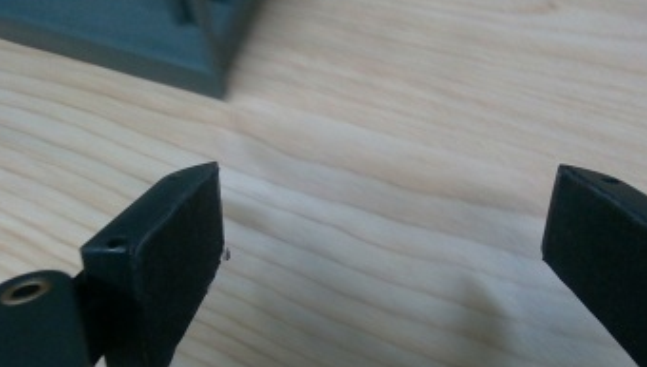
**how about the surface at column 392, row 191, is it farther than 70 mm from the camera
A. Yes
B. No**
A. Yes

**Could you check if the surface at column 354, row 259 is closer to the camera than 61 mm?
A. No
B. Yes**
A. No

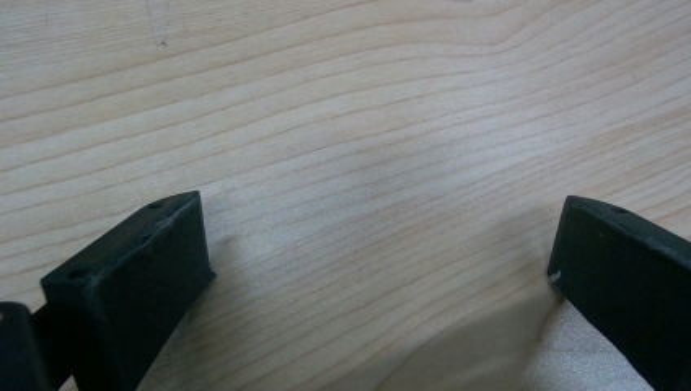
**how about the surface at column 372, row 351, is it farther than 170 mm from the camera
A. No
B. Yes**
A. No

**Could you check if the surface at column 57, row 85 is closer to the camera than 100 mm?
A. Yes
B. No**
B. No

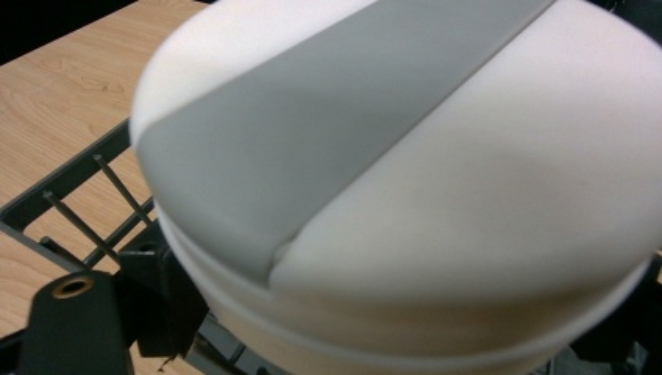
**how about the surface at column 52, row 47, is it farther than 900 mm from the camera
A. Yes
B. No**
B. No

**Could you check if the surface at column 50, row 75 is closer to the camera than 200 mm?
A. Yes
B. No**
B. No

